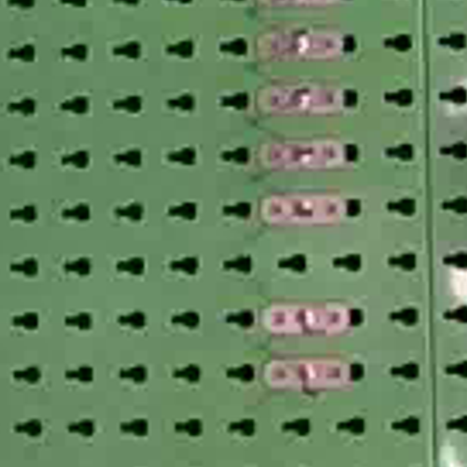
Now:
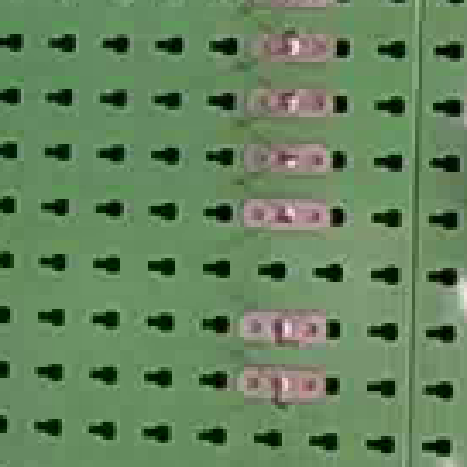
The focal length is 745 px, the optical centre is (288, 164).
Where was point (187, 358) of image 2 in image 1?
[213, 353]
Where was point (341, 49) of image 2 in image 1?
[348, 45]
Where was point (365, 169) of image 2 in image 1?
[378, 161]
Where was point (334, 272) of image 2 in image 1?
[352, 262]
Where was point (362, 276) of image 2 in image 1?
[379, 264]
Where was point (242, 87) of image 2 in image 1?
[253, 86]
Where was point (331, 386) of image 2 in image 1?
[356, 372]
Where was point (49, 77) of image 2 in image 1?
[63, 85]
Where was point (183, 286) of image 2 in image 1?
[206, 283]
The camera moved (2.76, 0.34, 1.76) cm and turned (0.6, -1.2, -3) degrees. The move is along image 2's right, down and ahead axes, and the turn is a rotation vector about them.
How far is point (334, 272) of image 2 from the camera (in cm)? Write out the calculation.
In image 1: (352, 262)
Lens distortion: small
With the camera's turn undone = (352, 262) rotated by (-0.6, 1.2, 3) degrees = (362, 274)
Shift in x = 362 − 334 = 28 px
Pixels from centre = 362 − 288 = 74 px
Depth = (focal length × move right − pixels from centre × move ahead) ÷ shift = (745 × 2.76 − 74 × 1.76) ÷ 28 = (2056.2 − 130.24) ÷ 28 = 1925.96 ÷ 28 = 68.8 cm
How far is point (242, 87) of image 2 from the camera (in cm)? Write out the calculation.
In image 1: (253, 86)
Lens distortion: small
With the camera's turn undone = (253, 86) rotated by (-0.6, 1.2, 3) degrees = (273, 93)
Shift in x = 273 − 242 = 31 px
Pixels from centre = 273 − 288 = -15 px
Depth = (focal length × move right − pixels from centre × move ahead) ÷ shift = (745 × 2.76 − (-15) × 1.76) ÷ 31 = (2056.2 − (-26.4)) ÷ 31 = 2082.6 ÷ 31 = 67.2 cm
